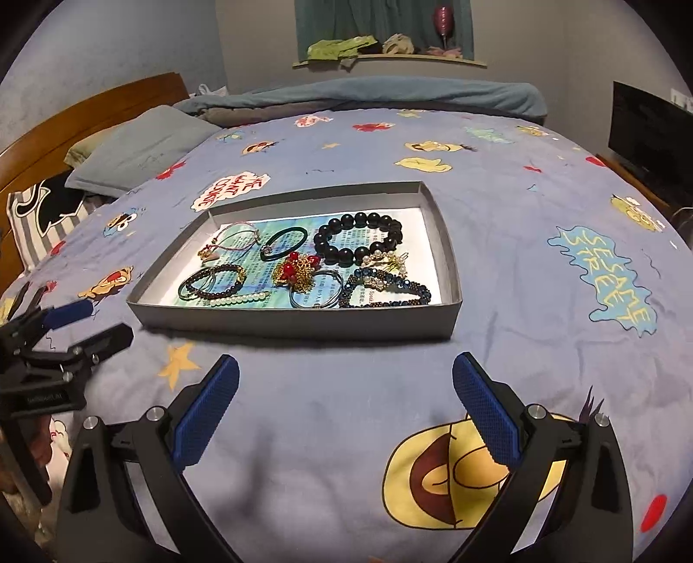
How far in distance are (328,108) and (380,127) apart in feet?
1.563

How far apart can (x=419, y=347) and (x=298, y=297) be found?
0.352 feet

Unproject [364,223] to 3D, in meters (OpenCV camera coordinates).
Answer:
(0.024, -0.067, 0.287)

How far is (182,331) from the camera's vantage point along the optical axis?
0.682 ft

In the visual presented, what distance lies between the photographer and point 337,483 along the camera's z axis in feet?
0.395

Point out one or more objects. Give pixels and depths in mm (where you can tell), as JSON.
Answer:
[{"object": "bedspread", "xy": [520, 208], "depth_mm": 281}, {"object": "blue beaded bracelet", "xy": [386, 288]}, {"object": "black band", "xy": [284, 243]}, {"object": "pink cord bracelet", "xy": [232, 241]}, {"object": "silver bangle", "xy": [315, 295]}, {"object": "pearl strand", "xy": [241, 299]}]

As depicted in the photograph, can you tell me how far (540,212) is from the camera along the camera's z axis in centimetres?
26.9

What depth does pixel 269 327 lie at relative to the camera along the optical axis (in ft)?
0.588

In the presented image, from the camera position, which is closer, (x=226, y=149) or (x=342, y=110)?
(x=226, y=149)

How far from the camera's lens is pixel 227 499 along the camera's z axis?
11.8cm

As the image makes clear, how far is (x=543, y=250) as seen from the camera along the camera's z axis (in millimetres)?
217

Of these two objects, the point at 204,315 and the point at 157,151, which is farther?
the point at 157,151

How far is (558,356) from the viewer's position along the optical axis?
135 millimetres

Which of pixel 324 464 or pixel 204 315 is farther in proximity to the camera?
pixel 204 315

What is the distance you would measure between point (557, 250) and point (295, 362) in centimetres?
27.7

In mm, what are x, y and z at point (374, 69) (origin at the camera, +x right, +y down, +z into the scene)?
(254, -1760, 1648)

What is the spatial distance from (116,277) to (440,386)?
446 millimetres

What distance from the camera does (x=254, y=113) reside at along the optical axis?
1012mm
